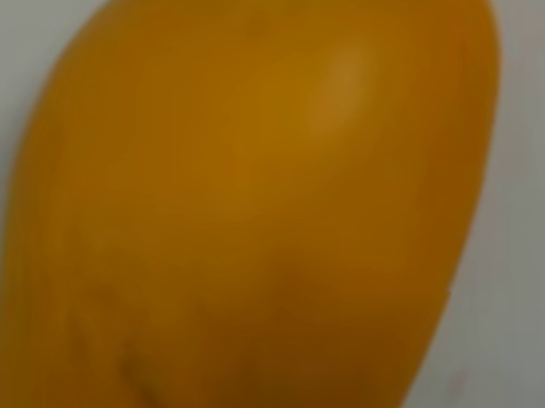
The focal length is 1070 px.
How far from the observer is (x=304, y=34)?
139 mm

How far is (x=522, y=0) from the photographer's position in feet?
0.603

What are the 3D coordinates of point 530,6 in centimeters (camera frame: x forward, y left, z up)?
(18.4, -4.3, 3.3)

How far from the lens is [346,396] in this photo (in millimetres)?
148

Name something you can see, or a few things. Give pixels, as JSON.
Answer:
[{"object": "mango", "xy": [228, 283]}]

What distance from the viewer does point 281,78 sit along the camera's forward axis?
0.451ft

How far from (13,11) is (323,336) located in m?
0.088

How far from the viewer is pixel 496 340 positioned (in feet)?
0.631

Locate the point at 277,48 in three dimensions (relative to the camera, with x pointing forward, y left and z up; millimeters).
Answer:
(139, -1, 20)

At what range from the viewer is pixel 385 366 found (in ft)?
0.488

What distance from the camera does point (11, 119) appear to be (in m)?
0.195

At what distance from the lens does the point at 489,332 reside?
0.192 m
